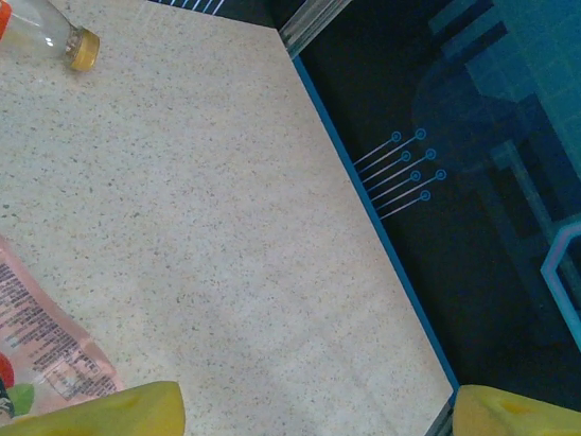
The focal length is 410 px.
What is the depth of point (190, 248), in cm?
44.6
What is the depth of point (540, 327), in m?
0.626
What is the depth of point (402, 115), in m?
0.674
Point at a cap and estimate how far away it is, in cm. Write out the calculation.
Location: (86, 53)
Edge pixels: (81, 70), (91, 32)
Size in the image = sqrt((91 - 81)**2 + (70 - 32)**2) = 39 px
Physical size ~ 3.8 cm
Depth = focal length * physical size / size in the image = 410 * 3.8 / 39 = 39.9 cm
